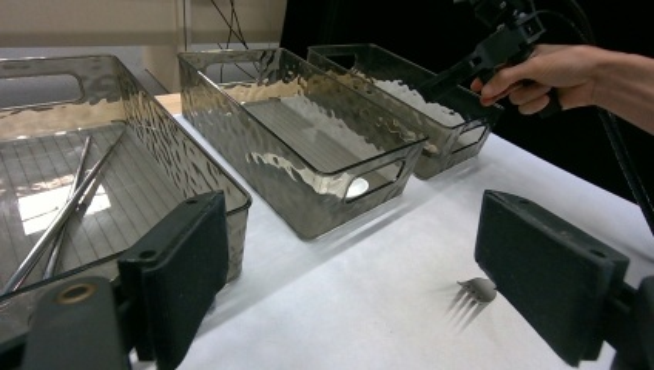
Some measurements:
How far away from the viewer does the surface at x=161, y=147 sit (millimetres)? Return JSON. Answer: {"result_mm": 314}
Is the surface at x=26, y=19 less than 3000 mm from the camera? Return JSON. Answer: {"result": true}
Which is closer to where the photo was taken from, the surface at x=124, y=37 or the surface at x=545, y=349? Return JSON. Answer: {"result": "surface at x=545, y=349"}
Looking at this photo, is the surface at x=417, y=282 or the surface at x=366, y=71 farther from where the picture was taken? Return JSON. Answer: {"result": "surface at x=366, y=71"}
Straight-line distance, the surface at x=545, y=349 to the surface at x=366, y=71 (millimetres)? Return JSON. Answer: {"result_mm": 500}
